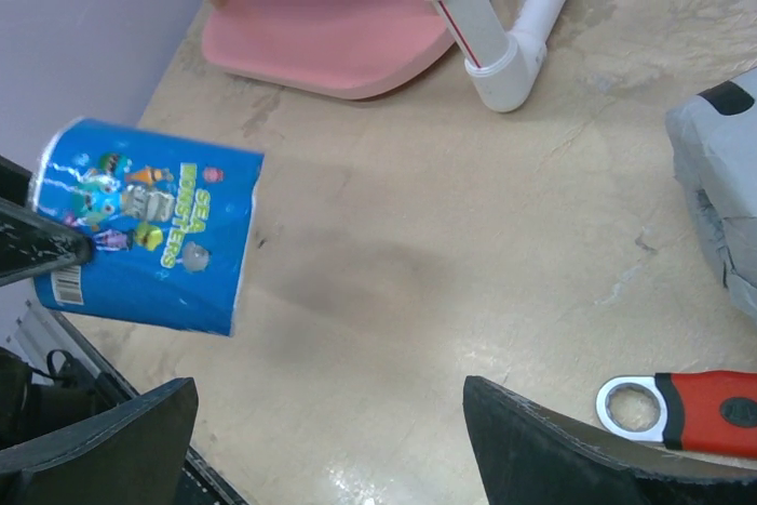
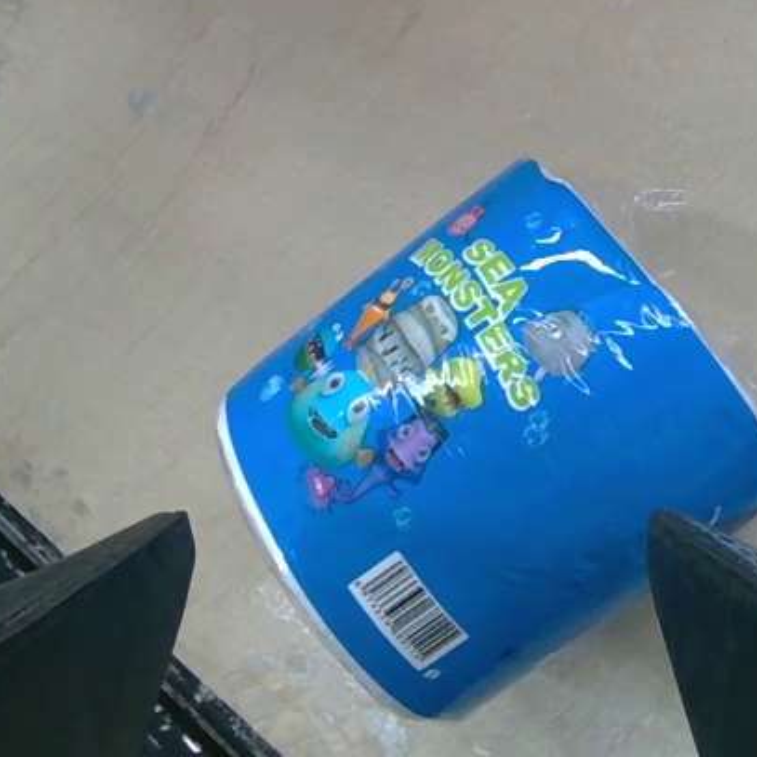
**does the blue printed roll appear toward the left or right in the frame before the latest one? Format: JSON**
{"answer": "left"}

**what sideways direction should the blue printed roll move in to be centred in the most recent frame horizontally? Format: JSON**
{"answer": "left"}

